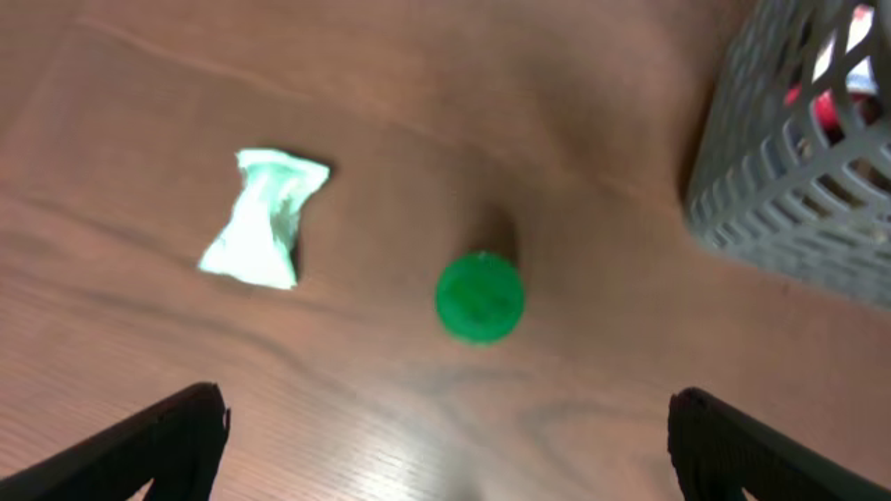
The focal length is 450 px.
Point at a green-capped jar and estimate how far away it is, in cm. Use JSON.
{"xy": [481, 295], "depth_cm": 32.1}
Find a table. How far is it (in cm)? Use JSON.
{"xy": [627, 376], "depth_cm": 38.6}
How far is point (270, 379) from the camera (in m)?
0.40
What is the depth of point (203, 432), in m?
0.09
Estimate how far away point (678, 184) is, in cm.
42.0
